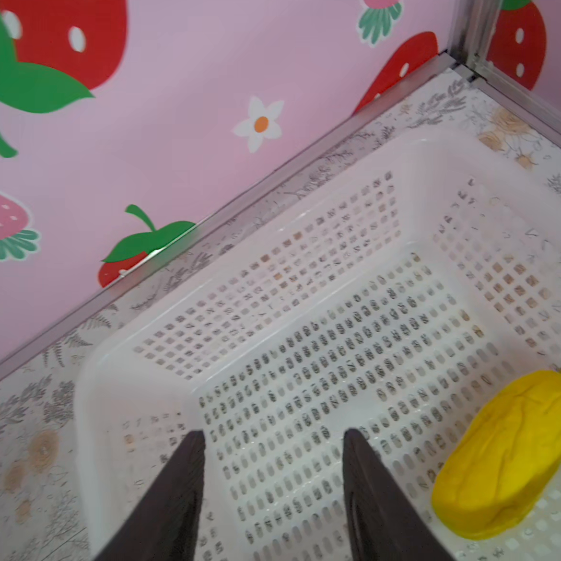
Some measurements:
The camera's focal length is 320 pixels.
Which side of the image should the basket @ 402,294 move toward to become horizontally centred?
Answer:
Left.
If someone dragged the basket @ 402,294 to the yellow toy fruit @ 505,460, would that drag bring the object closer to the camera or farther from it?
Answer:
Closer.
To reach the yellow toy fruit @ 505,460, does the basket @ 402,294 need to go left or right, judging by the image?
Answer:
Right.
